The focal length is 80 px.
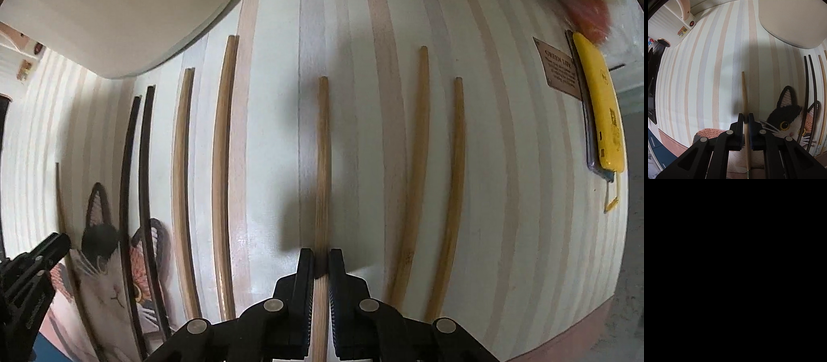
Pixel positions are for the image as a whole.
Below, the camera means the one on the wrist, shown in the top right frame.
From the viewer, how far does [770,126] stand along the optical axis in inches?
4.13

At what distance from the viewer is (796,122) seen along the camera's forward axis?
9.5 centimetres

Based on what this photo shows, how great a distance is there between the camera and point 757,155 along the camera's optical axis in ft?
0.331

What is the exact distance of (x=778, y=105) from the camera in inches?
4.15

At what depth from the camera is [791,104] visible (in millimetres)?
101

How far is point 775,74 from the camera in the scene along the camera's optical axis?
112mm

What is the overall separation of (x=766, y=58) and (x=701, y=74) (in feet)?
0.373

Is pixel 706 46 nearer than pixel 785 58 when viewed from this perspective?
No

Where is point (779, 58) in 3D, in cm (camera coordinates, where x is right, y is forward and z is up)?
(6.3, 11.3, 4.9)

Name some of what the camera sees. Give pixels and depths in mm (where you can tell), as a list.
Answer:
- cat-shaped mat [788, 118]: 99 mm
- light wooden chopstick [744, 89]: 119 mm
- white container [796, 22]

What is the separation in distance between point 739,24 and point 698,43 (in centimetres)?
9.9

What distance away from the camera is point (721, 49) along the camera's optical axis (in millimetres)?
138

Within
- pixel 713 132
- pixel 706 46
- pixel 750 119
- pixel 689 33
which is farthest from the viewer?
pixel 689 33

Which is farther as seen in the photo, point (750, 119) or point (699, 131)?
point (699, 131)

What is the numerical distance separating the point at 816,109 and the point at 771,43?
13.5 centimetres

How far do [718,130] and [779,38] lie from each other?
18.6cm

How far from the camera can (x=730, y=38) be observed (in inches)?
5.42

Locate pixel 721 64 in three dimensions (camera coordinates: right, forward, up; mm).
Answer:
(-26, 134, 41)
